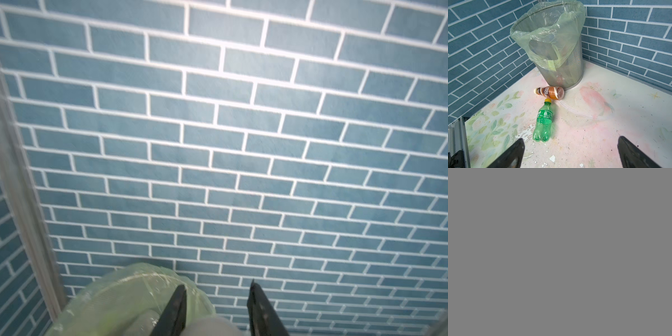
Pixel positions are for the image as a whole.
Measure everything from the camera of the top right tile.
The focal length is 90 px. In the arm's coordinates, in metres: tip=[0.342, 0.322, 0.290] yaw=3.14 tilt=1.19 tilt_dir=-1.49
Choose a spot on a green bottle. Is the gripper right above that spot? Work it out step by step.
Green bottle: pixel (544, 123)
Going straight down, the gripper lands at: (586, 165)
Gap right in the picture ≈ -0.140 m
Gap up in the picture ≈ 0.116 m
Picture right, in the arm's axes = (cos(yaw), sin(yaw)) = (cos(3.14), sin(3.14)) = (-1.000, 0.002)
Picture up, in the arm's axes = (-sin(yaw), cos(yaw)) = (-0.002, -1.000)
Move = gap right * picture right + gap up * picture up = -0.140 * (-1.000, 0.002) + 0.116 * (-0.002, -1.000) = (0.140, -0.116) m
New position = tip + move = (0.342, 0.322) + (0.140, -0.116) = (0.482, 0.206) m
Distance to move = sqrt(0.140^2 + (-0.116)^2) = 0.182 m
Lined up (within 0.02 m)? 0.182 >= 0.02, so no
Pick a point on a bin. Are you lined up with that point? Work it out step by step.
Bin: pixel (571, 65)
Going straight down, the gripper lands at: (586, 165)
Gap right in the picture ≈ -0.015 m
Gap up in the picture ≈ 0.303 m
Picture right, in the arm's axes = (cos(yaw), sin(yaw)) = (cos(3.14), sin(3.14)) = (-1.000, 0.002)
Picture up, in the arm's axes = (-sin(yaw), cos(yaw)) = (-0.002, -1.000)
Move = gap right * picture right + gap up * picture up = -0.015 * (-1.000, 0.002) + 0.303 * (-0.002, -1.000) = (0.014, -0.303) m
New position = tip + move = (0.342, 0.322) + (0.014, -0.303) = (0.356, 0.019) m
Distance to move = sqrt(0.014^2 + (-0.303)^2) = 0.303 m
Lined up (within 0.02 m)? 0.303 >= 0.02, so no
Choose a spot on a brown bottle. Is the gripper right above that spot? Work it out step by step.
Brown bottle: pixel (549, 93)
Going straight down, the gripper lands at: (586, 165)
Gap right in the picture ≈ -0.133 m
Gap up in the picture ≈ 0.243 m
Picture right, in the arm's axes = (cos(yaw), sin(yaw)) = (cos(3.14), sin(3.14)) = (-1.000, 0.002)
Picture up, in the arm's axes = (-sin(yaw), cos(yaw)) = (-0.002, -1.000)
Move = gap right * picture right + gap up * picture up = -0.133 * (-1.000, 0.002) + 0.243 * (-0.002, -1.000) = (0.133, -0.243) m
New position = tip + move = (0.342, 0.322) + (0.133, -0.243) = (0.475, 0.079) m
Distance to move = sqrt(0.133^2 + (-0.243)^2) = 0.277 m
Lined up (within 0.02 m)? 0.277 >= 0.02, so no
